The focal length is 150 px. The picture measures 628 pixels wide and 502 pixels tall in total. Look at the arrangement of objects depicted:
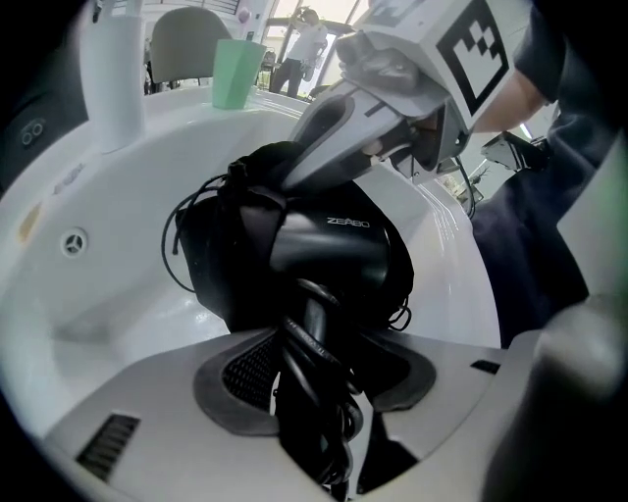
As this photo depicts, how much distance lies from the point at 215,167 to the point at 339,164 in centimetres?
17.0

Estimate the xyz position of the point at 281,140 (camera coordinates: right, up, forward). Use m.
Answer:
(-0.052, 0.183, 0.206)

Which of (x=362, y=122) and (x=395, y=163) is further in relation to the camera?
(x=395, y=163)

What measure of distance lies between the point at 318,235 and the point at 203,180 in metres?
0.17

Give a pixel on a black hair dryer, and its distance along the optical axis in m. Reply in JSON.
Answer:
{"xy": [326, 246], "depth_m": 0.105}

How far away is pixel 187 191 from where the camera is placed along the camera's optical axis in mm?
140

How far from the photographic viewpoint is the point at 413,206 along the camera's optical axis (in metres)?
0.20

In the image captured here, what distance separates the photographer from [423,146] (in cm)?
7.3

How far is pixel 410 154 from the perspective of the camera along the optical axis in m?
0.10

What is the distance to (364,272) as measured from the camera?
10.6 cm

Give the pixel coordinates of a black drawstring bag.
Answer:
[221,256]

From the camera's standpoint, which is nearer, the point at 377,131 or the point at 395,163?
the point at 377,131

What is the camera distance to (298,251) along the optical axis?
106 mm

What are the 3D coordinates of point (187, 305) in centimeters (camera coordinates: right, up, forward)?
(-15.8, -6.7, 14.8)

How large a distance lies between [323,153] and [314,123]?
0.152 ft

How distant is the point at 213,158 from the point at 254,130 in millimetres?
78

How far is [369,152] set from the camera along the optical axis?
8.2cm

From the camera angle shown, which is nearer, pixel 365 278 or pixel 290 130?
pixel 365 278

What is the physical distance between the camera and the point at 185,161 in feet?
0.39
